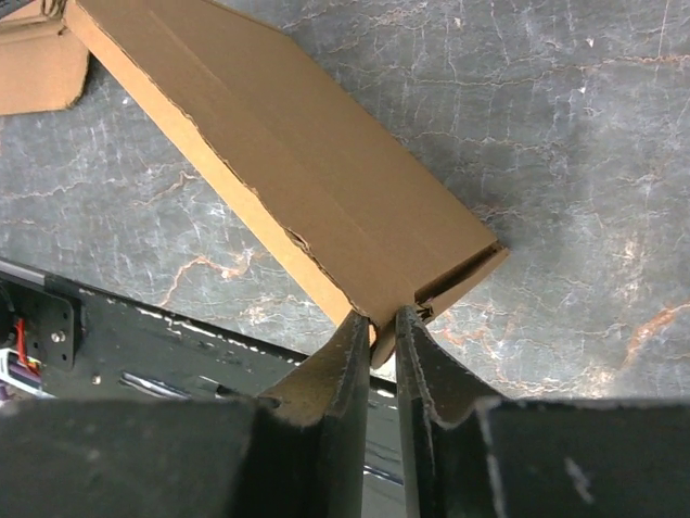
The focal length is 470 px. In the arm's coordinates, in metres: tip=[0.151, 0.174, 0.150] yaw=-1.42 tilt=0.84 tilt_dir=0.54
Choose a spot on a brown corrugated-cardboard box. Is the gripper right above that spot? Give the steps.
Brown corrugated-cardboard box: at (381, 244)
Going straight down, the gripper lands at: (382, 314)
Offset right in the image ≈ -0.009 m
Offset up in the image ≈ 0.021 m
Image right, in the arm's axes = (cos(yaw), sin(yaw)) = (cos(-1.42), sin(-1.42)) = (0.150, -0.989)
Image up, in the arm's axes = (-sin(yaw), cos(yaw)) = (0.989, 0.150)
Move = offset right × image right + offset up × image up = -0.009 × (0.150, -0.989) + 0.021 × (0.989, 0.150) = (0.019, 0.012) m
Goal = tip + move = (0.151, 0.174) + (0.019, 0.012) = (0.170, 0.186) m
Distance to move = √(0.019² + 0.012²) = 0.022 m
Lined up (within 0.02 m)? 0.022 ≥ 0.02, so no
